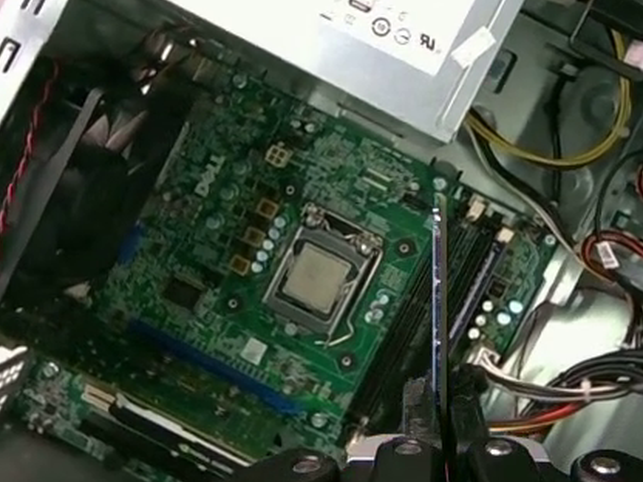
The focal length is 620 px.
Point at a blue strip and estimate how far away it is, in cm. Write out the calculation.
Pixel: (278, 402)
Opposite edges: (131, 321), (298, 413)
Apparent span = √((298 - 131)² + (413 - 321)²) = 191 px
Real span ≈ 11.1 cm
Distance from the camera = focal length × real span / apparent span = 620 × 11.1 / 191 = 36.0 cm
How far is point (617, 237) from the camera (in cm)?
32.1
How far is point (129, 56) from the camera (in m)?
0.268
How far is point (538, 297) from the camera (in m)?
0.369
